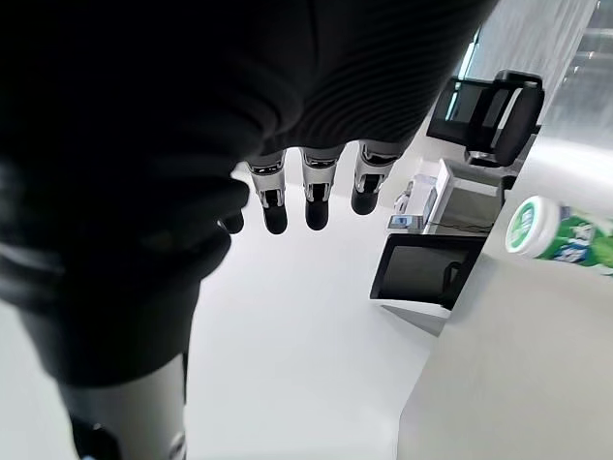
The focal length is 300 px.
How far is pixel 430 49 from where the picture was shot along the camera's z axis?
0.216ft

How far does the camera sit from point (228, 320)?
89.4 centimetres

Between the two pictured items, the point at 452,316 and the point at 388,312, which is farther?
the point at 388,312

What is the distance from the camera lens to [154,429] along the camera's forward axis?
63mm

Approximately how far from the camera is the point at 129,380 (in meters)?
0.057

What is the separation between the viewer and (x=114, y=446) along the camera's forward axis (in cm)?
5.8

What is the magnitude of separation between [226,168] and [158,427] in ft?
0.192

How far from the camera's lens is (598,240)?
0.256m

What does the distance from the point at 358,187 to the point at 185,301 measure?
122mm

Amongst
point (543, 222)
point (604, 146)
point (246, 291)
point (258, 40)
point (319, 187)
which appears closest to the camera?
point (258, 40)

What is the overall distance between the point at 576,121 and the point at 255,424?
0.829 meters

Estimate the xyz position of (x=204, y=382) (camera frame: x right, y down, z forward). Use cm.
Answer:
(-25.6, 38.3, 74.0)

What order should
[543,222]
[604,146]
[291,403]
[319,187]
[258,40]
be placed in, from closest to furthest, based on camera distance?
[258,40], [319,187], [543,222], [604,146], [291,403]

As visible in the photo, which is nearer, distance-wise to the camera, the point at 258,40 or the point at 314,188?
the point at 258,40

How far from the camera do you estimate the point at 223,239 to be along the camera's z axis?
0.227ft

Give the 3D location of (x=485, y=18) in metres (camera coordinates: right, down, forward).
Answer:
(0.037, -0.044, 0.067)

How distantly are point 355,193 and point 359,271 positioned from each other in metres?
1.094

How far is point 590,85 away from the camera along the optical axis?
0.474 meters

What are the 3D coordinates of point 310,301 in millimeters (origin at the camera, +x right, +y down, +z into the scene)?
(12, 246, 1034)

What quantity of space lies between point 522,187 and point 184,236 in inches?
26.20

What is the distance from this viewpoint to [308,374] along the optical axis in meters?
0.827

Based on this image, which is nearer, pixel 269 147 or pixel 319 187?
pixel 269 147

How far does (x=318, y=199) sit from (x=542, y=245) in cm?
21.3
